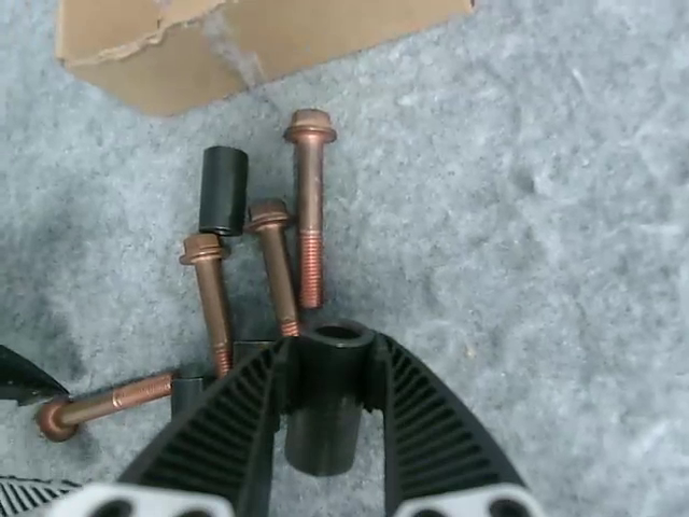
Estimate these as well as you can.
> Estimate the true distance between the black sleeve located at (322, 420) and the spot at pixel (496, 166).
10.2 centimeters
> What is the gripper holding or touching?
The gripper is holding a dark, hollow cylindrical sleeve between its fingers.
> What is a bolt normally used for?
A bolt is normally used to fasten parts together.
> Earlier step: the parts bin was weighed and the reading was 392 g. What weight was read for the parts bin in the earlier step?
The parts bin weighed 392 g.
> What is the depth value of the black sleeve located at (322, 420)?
12.7 centimeters
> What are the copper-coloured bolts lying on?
A grey, mottled surface
